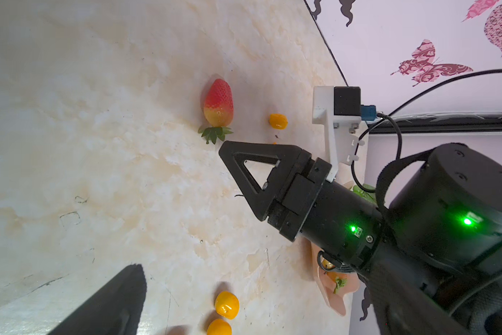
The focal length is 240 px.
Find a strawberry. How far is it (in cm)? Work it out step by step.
Position in the image: (219, 97)
Opposite edges: (213, 143), (224, 81)
Size in pixels = √((224 - 213)² + (143 - 81)²) = 63 px
Real size ≈ 7.2 cm
Distance = focal length · real size / size in pixels = 240 · 7.2 / 63 = 27.4 cm
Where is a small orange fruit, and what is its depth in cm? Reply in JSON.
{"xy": [219, 332], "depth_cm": 29.2}
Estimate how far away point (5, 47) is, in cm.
16.5
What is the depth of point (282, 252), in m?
0.44
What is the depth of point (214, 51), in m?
0.31
